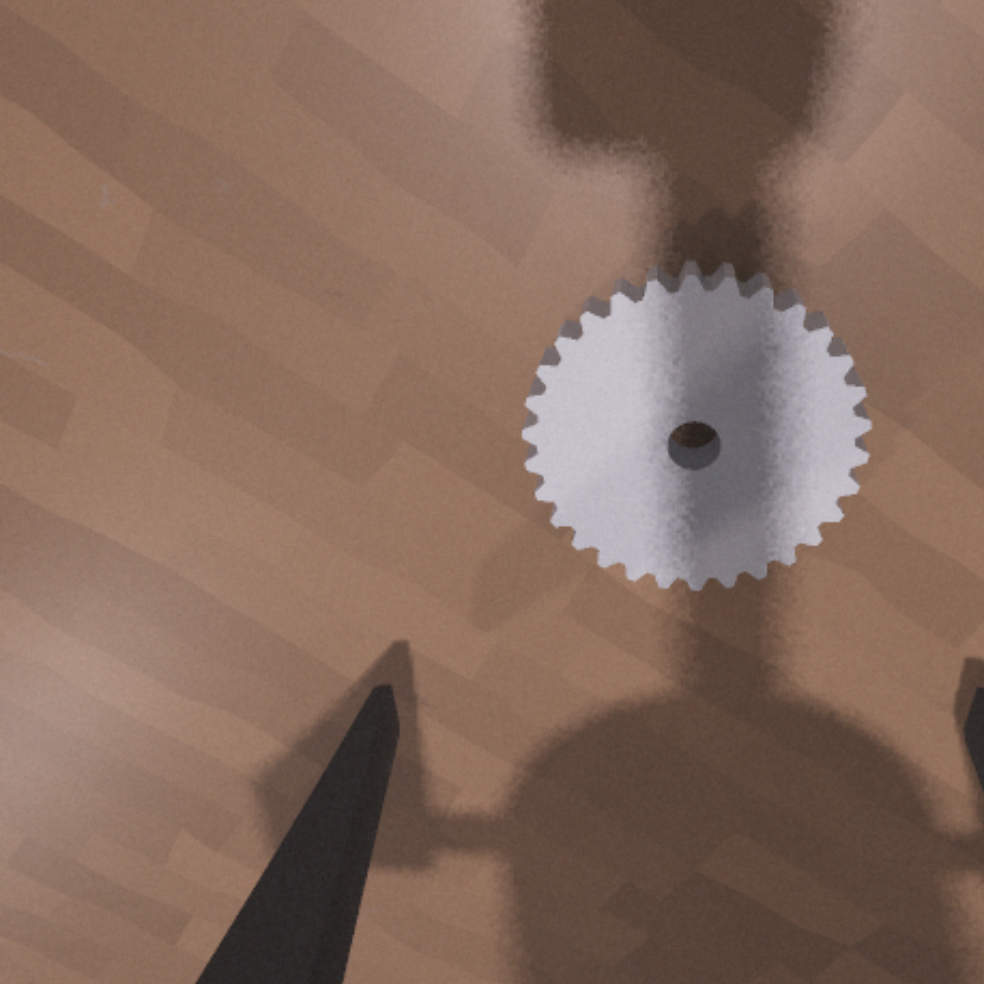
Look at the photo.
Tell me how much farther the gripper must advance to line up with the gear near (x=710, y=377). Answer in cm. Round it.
About 1 cm.
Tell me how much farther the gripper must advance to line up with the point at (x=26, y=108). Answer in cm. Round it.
About 3 cm.
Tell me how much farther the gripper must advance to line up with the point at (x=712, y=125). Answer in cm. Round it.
About 2 cm.
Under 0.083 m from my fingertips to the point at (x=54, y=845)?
No.
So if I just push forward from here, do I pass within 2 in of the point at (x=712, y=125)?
No.
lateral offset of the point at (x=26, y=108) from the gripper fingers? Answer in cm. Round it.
Left 9 cm.
